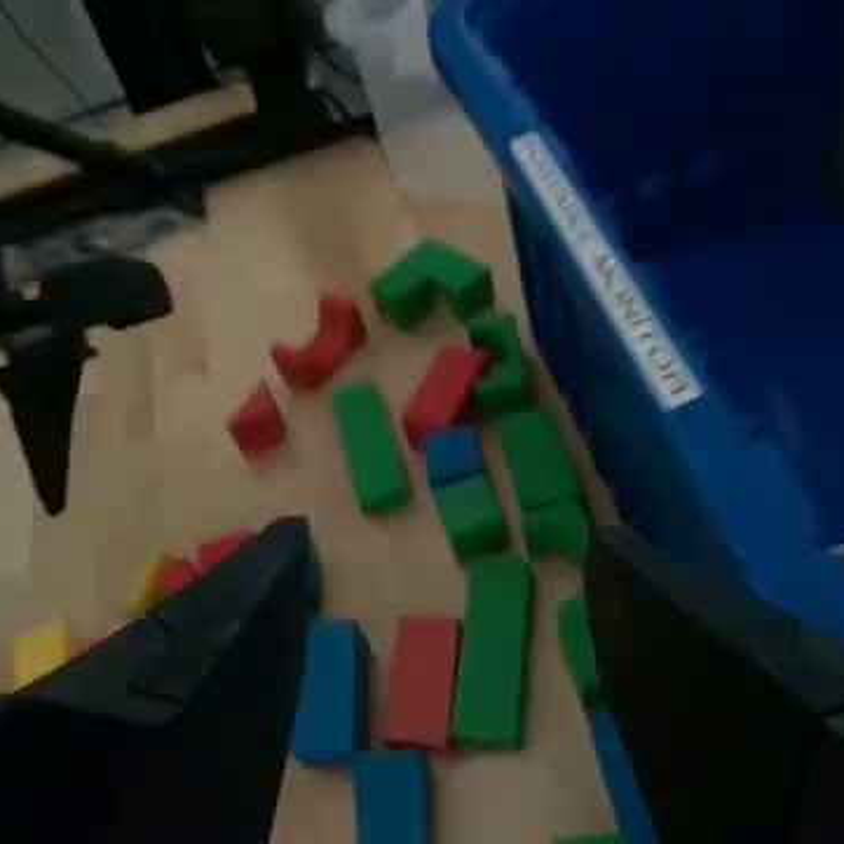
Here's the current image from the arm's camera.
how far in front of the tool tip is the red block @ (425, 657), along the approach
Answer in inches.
8.0 in

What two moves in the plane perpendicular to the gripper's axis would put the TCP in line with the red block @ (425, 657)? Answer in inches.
right by 0.5 in, down by 6.8 in

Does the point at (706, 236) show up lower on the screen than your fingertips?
no

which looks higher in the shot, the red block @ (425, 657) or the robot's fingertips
the robot's fingertips

